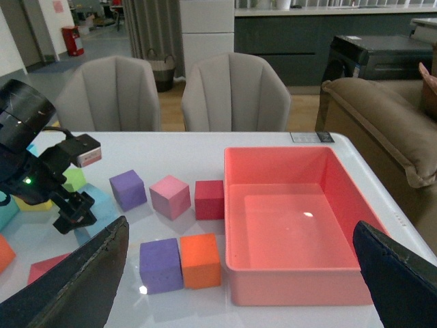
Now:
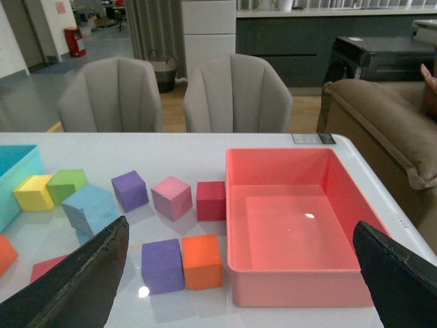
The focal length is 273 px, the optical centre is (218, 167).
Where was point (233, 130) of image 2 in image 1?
[232, 129]
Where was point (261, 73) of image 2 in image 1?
[260, 72]
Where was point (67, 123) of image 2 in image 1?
[65, 122]
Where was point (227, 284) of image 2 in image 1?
[225, 283]
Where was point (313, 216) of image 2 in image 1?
[311, 215]
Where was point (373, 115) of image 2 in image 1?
[372, 114]
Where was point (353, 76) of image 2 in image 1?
[351, 75]
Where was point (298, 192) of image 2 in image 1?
[297, 191]
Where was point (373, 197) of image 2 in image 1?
[371, 196]
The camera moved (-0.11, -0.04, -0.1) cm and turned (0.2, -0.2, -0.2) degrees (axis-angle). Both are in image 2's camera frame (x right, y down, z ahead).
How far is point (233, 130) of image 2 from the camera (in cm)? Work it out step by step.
Same point in image 1: (232, 129)
Lens distortion: small
Without the rotation = (232, 129) rotated by (-0.2, 0.2, 0.2) degrees = (233, 130)
Shift in x = 233 − 233 = 0 px, too small to triangulate
Depth by eye ≈ 116.0 cm
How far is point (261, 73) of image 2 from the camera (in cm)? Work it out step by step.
Same point in image 1: (260, 72)
Lens distortion: small
Without the rotation = (260, 72) rotated by (-0.2, 0.2, 0.2) degrees = (261, 73)
Shift in x = 261 − 261 = 0 px, too small to triangulate
Depth by eye ≈ 107.6 cm
